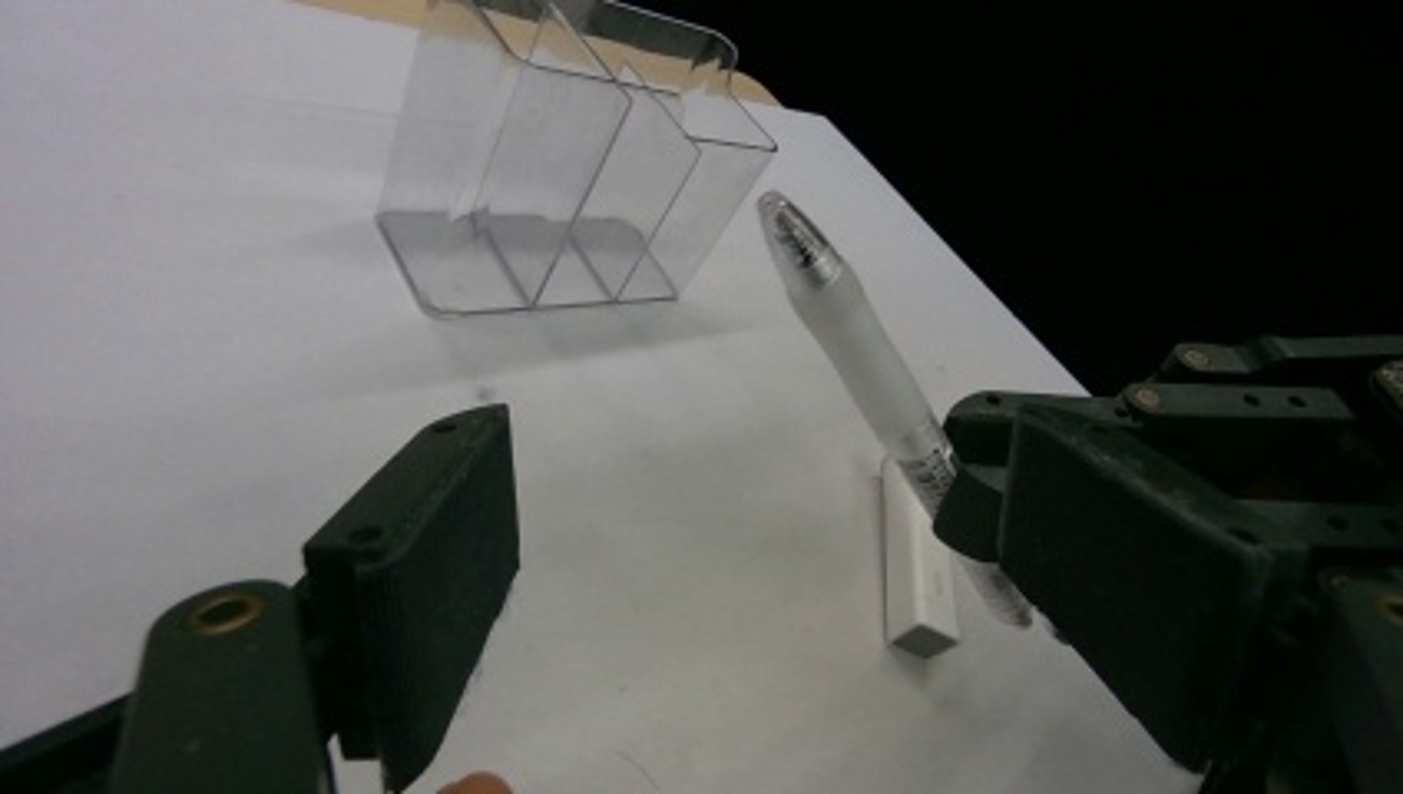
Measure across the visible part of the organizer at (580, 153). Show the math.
Physical size ≈ 14.1 cm
Edge pixels: (392, 157), (769, 157)
Size in the image = 769 − 392 = 377 px
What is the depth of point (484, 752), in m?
0.175
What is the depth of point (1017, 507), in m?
0.089
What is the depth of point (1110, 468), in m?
0.076
